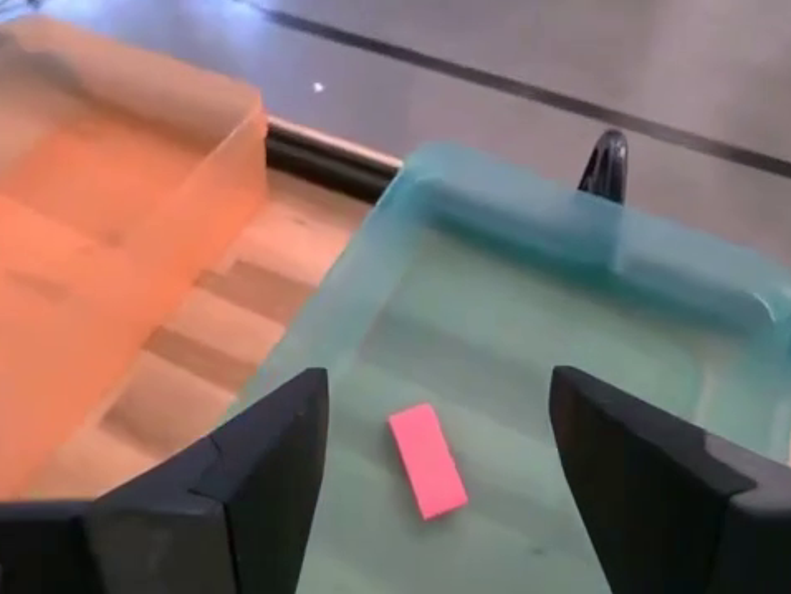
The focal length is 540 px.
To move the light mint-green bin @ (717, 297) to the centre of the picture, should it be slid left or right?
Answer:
left
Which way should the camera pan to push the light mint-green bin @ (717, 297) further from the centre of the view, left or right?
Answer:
left
